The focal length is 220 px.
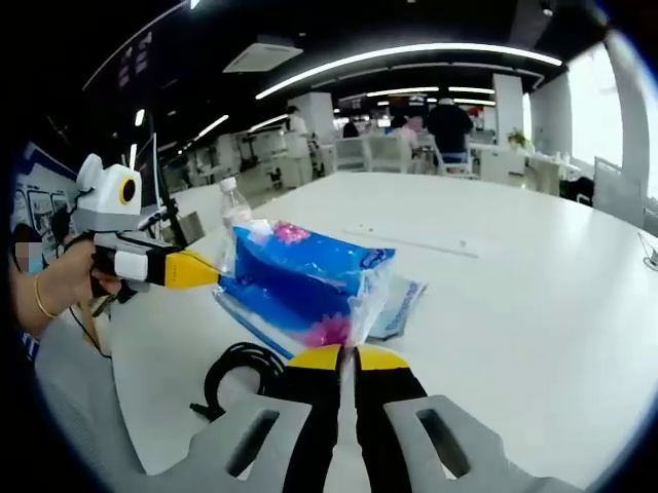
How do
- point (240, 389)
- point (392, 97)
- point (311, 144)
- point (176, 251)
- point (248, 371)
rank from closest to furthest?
point (176, 251) → point (240, 389) → point (248, 371) → point (392, 97) → point (311, 144)

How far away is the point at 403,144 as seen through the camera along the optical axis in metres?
2.242

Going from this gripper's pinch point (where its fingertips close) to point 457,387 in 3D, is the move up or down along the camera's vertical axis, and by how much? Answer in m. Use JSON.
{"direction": "down", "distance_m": 0.080}

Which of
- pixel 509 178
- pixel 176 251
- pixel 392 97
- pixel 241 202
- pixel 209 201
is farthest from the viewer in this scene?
pixel 392 97

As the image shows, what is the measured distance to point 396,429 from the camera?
0.042 m

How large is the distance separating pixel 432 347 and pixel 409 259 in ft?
0.581

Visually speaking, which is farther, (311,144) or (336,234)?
(311,144)

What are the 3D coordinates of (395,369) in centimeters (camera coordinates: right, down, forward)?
(2.2, 5.0, 8.0)

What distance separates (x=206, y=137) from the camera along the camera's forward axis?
4.248m

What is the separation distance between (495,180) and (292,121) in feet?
9.954

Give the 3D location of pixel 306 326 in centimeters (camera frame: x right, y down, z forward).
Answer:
(-2.3, 5.0, 13.6)

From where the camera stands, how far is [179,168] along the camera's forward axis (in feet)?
13.291

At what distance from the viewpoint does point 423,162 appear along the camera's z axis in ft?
7.782

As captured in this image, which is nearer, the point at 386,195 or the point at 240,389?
the point at 240,389

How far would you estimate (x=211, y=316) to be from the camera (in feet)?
0.965

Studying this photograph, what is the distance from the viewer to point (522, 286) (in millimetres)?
246

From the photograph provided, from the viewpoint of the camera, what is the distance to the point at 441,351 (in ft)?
0.659

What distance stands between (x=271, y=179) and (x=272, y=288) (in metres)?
4.888

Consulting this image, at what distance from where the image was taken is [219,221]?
183.8 cm

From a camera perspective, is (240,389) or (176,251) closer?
(176,251)

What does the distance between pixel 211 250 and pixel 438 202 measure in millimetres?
644

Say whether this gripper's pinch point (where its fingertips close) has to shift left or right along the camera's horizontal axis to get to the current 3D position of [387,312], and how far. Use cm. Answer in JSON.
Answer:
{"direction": "right", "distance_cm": 4.3}

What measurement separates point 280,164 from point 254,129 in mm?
1991

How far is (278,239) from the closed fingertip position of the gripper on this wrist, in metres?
0.093

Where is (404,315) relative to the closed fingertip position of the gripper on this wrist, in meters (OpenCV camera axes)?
(0.060, 0.020, 0.105)

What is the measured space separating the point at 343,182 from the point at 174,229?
73.7cm

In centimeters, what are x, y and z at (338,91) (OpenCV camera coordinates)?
(-9.5, -433.1, 481.1)
